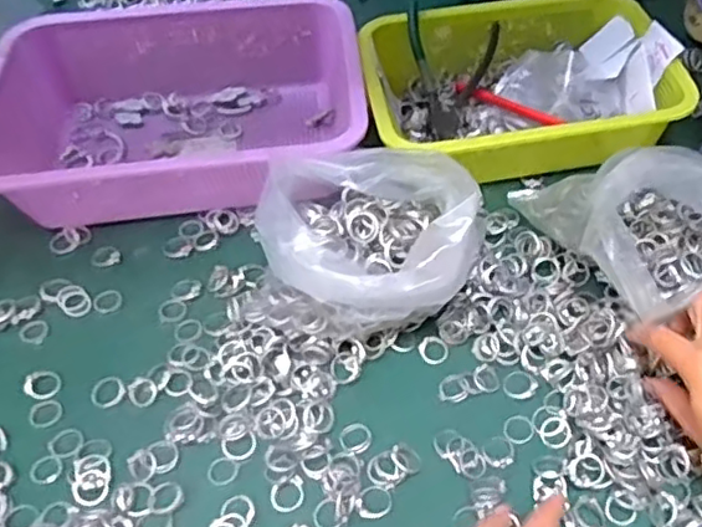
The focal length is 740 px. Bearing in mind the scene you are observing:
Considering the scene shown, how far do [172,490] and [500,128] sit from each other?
0.41 metres

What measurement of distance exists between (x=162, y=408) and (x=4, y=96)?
322 mm

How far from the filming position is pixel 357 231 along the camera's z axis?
0.53 meters

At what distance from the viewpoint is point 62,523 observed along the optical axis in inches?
18.55

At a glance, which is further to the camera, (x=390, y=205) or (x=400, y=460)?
(x=390, y=205)

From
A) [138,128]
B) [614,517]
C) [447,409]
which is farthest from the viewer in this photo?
[138,128]

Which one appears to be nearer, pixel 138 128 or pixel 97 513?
pixel 97 513

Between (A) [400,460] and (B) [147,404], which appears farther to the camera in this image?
(B) [147,404]

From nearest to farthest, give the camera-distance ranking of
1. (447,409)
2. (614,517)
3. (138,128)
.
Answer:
(614,517)
(447,409)
(138,128)

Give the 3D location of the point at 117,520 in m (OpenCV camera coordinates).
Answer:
(-0.137, 0.154, 0.469)

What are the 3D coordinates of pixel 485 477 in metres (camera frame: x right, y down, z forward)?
(0.085, 0.135, 0.457)

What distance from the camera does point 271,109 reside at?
72.2 cm

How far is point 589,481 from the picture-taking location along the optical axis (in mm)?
444

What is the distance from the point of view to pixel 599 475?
44.5cm

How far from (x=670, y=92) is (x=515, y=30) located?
226 millimetres

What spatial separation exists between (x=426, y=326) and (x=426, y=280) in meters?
0.08

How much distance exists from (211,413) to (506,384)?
199 mm

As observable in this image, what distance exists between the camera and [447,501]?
45.6 centimetres

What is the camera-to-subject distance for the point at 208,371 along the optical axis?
535 mm

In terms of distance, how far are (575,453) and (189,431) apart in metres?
0.25

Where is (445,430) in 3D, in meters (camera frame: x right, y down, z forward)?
(0.063, 0.110, 0.484)

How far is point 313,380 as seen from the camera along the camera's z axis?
0.52 m

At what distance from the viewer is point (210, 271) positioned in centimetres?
59.6
